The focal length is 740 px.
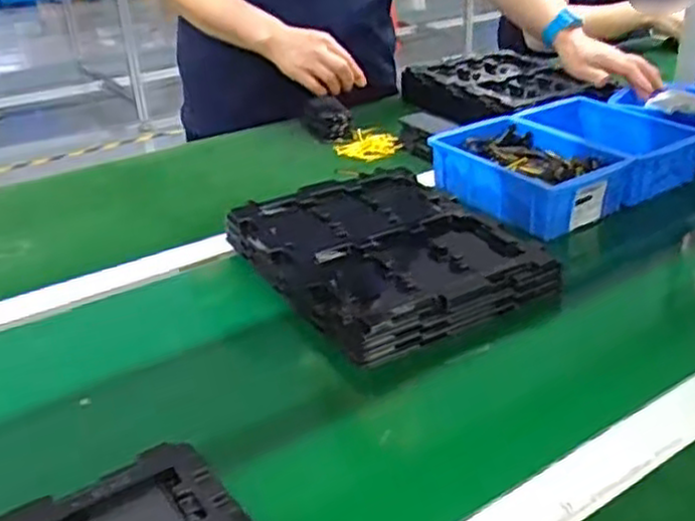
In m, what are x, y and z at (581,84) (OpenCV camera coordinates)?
(0.324, -0.243, 1.004)

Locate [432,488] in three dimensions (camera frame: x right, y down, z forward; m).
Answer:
(0.131, 0.348, 1.120)

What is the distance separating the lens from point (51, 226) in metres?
0.85

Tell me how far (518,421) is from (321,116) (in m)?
0.52

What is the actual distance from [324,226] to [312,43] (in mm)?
373

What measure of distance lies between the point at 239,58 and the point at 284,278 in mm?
525

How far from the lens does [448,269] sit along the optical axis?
67.1cm

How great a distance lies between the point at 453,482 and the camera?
43.67 inches

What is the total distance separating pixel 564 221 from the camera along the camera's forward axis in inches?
29.54

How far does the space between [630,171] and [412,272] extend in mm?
290

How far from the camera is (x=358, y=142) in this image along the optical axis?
1.01 meters

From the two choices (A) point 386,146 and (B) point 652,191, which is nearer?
(B) point 652,191

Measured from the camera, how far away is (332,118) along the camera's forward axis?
102.5 centimetres

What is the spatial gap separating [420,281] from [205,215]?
0.34 meters

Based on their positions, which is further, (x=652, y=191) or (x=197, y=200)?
(x=197, y=200)

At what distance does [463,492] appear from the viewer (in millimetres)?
1102

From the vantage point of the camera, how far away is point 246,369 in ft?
1.96

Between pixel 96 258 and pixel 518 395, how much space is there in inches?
24.10

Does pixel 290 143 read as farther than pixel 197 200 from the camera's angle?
Yes

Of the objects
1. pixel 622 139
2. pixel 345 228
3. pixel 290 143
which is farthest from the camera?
pixel 290 143

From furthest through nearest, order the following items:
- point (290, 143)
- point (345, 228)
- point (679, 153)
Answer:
point (290, 143) > point (679, 153) > point (345, 228)

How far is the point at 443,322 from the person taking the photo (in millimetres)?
606

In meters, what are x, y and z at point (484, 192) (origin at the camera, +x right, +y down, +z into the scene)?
(0.149, -0.074, 0.796)
